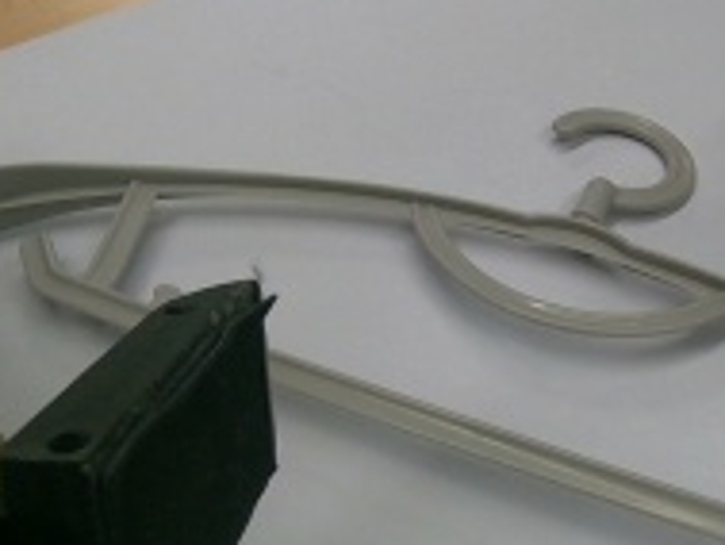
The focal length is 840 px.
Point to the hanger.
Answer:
[492, 282]

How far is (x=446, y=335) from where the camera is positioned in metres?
0.279

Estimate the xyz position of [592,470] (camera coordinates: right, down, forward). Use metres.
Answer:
(0.065, 0.056, 0.228)

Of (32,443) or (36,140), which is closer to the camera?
(32,443)

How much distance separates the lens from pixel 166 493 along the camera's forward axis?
7.6cm

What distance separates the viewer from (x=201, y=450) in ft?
0.271

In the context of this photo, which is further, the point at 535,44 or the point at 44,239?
the point at 535,44

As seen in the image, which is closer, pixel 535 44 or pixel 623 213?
pixel 623 213

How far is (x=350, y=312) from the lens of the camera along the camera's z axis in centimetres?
28.9

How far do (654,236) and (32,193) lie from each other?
0.228m

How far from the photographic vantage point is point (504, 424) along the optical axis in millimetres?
253

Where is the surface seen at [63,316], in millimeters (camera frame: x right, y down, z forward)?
(-97, 15, 295)

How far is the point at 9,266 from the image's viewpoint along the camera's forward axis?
314 mm

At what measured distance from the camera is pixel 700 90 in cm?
36.8

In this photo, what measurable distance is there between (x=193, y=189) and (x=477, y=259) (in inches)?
4.27

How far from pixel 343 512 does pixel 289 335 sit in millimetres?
68

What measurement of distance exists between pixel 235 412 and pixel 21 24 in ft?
1.413

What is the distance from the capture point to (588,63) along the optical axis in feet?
1.270
